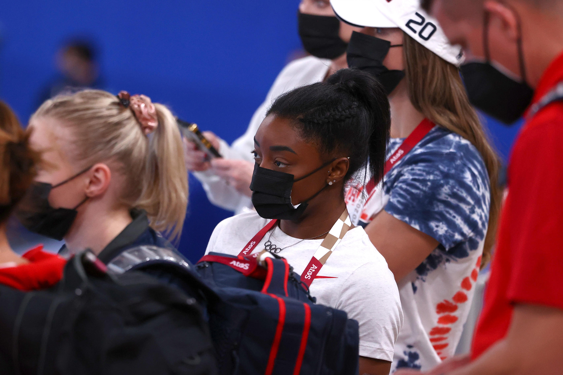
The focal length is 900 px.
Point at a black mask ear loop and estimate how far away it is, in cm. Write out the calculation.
Location: (518, 42)
Edges: (486, 10), (527, 83)
Apparent size = √((527 - 486)² + (83 - 10)²) = 84 px
Real size ≈ 12.4 cm
Distance = focal length · real size / apparent size = 900 · 12.4 / 84 = 132.9 cm
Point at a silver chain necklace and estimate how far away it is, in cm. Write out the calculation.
Location: (278, 249)
Edges: (264, 246), (329, 231)
Apparent size = √((329 - 264)² + (246 - 231)²) = 67 px
Real size ≈ 14.1 cm
Distance = focal length · real size / apparent size = 900 · 14.1 / 67 = 189.4 cm
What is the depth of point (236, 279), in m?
1.64
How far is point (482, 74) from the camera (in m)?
1.41
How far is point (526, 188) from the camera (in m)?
1.27
